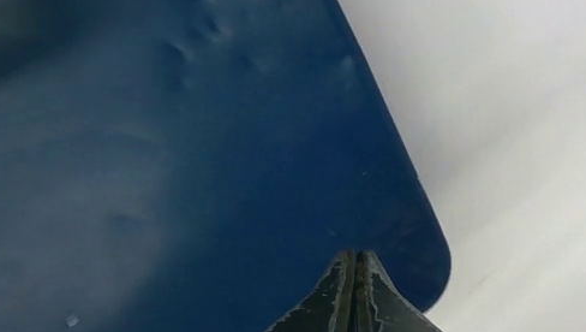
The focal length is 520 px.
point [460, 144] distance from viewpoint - 26.3 centimetres
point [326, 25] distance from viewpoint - 18.4 centimetres
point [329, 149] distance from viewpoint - 19.0 centimetres
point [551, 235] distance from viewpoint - 28.0 centimetres
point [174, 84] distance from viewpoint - 18.0 centimetres
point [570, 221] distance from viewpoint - 28.1 centimetres
